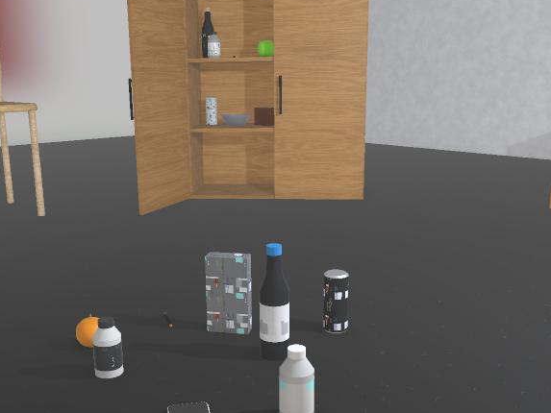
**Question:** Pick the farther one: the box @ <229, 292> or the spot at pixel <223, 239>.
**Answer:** spot at pixel <223, 239>

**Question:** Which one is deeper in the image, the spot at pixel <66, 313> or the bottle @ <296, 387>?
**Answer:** spot at pixel <66, 313>

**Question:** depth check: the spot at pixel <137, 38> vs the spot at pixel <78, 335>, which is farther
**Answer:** spot at pixel <137, 38>

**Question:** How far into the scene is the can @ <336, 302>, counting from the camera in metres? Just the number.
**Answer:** 1.35

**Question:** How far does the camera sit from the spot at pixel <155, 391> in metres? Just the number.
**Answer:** 1.12

